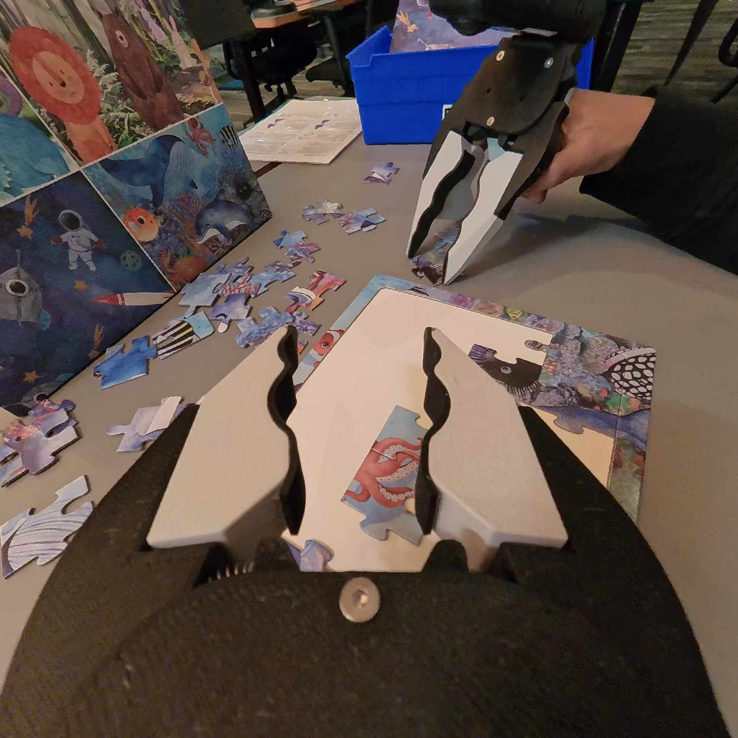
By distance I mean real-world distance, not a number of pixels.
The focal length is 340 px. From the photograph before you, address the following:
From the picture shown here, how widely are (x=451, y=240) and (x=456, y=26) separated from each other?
0.162m

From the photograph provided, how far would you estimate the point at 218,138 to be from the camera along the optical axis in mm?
326

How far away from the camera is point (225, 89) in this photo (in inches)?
134.90

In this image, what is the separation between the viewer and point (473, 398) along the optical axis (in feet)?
0.316

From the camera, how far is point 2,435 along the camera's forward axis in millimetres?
236

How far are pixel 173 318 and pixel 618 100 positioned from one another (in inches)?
15.47

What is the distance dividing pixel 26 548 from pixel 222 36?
18.42 inches

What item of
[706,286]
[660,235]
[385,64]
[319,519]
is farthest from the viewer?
[385,64]

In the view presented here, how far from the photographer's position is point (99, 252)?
264 millimetres

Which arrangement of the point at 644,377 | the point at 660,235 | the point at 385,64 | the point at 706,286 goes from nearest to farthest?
the point at 644,377
the point at 706,286
the point at 660,235
the point at 385,64

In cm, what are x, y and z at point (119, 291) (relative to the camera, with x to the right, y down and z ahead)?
(-20.8, -6.4, 28.2)

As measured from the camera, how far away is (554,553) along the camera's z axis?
0.061 m

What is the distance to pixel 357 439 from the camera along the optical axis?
0.210 metres

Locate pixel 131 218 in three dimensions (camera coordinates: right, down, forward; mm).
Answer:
(-196, -124, 279)

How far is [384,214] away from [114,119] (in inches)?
9.67

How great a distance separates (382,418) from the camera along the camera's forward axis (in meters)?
0.218

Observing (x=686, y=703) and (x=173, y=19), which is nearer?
(x=686, y=703)

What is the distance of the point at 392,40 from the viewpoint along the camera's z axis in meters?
0.534

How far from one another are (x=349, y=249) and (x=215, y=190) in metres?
0.144

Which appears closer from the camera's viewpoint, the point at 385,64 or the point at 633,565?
the point at 633,565

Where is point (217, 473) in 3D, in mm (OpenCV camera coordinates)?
(-33, 23, 73)

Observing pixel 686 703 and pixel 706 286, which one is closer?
pixel 686 703
